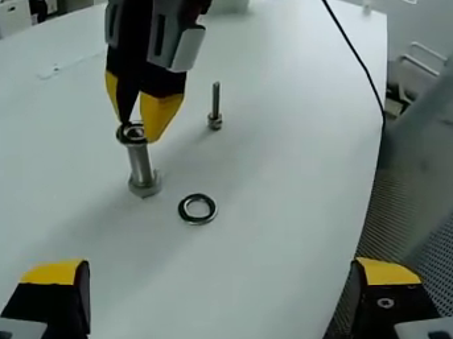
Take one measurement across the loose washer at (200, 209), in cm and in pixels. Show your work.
Actual size ≈ 3.7 cm
Opposite edges: (177, 209), (217, 209)
Apparent size = 217 − 177 = 40 px
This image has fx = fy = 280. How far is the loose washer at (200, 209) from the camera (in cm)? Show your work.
Depth = focal length × actual size ÷ apparent size = 280 × 3.7 ÷ 40 = 25.9 cm
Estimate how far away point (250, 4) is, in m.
1.09
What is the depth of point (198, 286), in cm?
19.6
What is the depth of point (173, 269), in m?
0.21
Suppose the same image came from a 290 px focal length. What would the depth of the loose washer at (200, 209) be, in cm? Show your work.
Depth = focal length × actual size ÷ apparent size = 290 × 3.7 ÷ 40 = 26.8 cm
